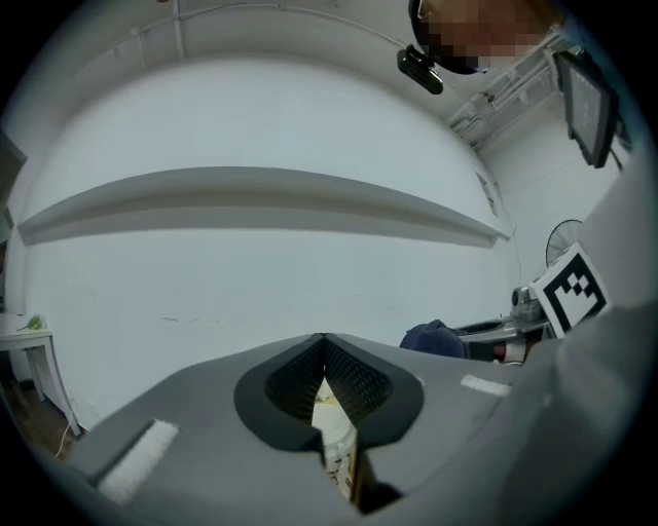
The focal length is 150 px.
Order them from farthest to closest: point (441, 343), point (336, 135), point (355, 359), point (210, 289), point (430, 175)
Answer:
point (430, 175), point (336, 135), point (210, 289), point (441, 343), point (355, 359)

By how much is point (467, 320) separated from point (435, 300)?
0.469m

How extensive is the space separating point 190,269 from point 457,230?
5.412 ft

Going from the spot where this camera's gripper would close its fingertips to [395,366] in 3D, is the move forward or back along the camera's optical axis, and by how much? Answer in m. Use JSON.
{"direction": "back", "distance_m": 0.049}

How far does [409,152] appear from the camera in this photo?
747 mm

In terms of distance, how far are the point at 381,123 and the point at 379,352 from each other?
115.4cm

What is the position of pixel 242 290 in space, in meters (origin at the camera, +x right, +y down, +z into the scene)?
(-0.305, 0.107, 0.508)

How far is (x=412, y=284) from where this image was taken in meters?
0.748

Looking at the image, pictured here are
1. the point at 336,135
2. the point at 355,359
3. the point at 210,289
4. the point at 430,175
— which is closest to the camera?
the point at 355,359

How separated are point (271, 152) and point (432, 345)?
2.137ft

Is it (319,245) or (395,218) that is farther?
(395,218)

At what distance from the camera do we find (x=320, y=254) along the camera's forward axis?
2.042ft

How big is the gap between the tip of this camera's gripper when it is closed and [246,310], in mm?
505

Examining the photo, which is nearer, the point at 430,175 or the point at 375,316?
the point at 375,316

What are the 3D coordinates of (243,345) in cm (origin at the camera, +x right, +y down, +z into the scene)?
(-30.0, 30.5, 47.2)

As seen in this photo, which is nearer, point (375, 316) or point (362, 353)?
point (362, 353)

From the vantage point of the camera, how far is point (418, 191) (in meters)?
0.673

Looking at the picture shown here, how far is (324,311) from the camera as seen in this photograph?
0.584 metres

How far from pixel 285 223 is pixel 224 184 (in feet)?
0.927

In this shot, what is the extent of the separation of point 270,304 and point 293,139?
2.097 ft

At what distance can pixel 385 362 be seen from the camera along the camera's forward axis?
0.066 m

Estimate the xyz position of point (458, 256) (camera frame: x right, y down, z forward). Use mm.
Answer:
(967, -31, 947)

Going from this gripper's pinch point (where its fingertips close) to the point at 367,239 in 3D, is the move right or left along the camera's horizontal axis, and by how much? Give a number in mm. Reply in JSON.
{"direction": "right", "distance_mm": 180}

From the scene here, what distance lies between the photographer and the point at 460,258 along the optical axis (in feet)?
3.122

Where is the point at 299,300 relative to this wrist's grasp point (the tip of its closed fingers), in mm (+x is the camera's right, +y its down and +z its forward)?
(-111, 97, 454)

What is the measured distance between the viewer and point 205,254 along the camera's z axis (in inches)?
19.12

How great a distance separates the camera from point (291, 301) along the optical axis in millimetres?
554
